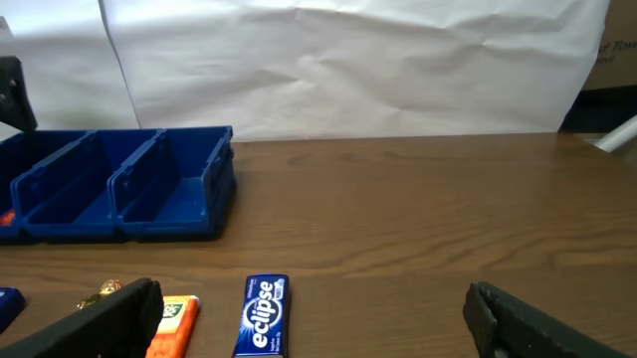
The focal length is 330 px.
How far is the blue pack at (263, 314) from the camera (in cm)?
26.5
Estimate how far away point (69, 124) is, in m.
0.59
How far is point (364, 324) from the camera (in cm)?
27.9
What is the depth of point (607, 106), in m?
0.74
